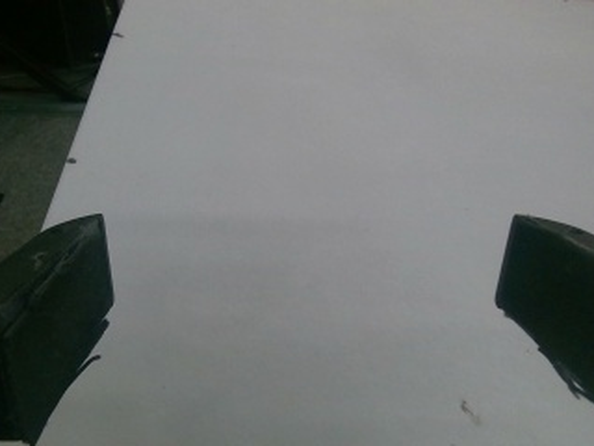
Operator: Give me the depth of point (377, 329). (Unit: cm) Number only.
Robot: 15
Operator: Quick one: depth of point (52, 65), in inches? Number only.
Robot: 50
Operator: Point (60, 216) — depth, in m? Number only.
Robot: 0.16
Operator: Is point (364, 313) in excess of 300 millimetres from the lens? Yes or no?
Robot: no
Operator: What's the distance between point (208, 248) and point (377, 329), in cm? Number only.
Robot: 7
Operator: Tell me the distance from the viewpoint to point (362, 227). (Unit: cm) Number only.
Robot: 18
